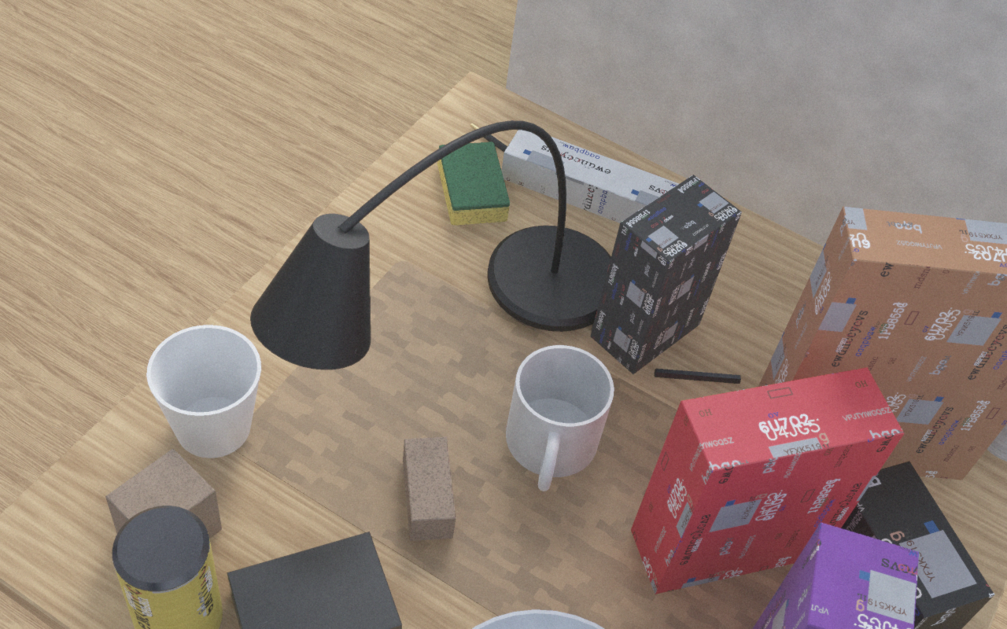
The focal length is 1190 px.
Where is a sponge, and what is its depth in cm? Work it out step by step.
Position in the image: (473, 185)
Edge pixels: (443, 192), (502, 178)
Size in the image = sqrt((502 - 443)**2 + (192 - 178)**2) = 61 px
True size ~ 6.3 cm
Distance = focal length * true size / size in the image = 1190 * 6.3 / 61 = 122.9 cm
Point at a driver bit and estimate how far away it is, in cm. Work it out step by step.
Position in the image: (697, 376)
Edge pixels: (654, 372), (740, 379)
Size in the image = sqrt((740 - 654)**2 + (379 - 372)**2) = 86 px
True size ~ 8.2 cm
Distance = focal length * true size / size in the image = 1190 * 8.2 / 86 = 113.5 cm
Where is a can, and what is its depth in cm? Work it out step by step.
Position in the image: (167, 570)
Edge pixels: (118, 580), (213, 562)
Size in the image = sqrt((213 - 118)**2 + (580 - 562)**2) = 97 px
True size ~ 6.3 cm
Distance = focal length * true size / size in the image = 1190 * 6.3 / 97 = 77.3 cm
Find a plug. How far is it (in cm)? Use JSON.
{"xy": [492, 139], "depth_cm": 128.5}
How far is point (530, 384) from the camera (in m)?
1.053
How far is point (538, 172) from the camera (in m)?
1.230
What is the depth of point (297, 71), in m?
2.733
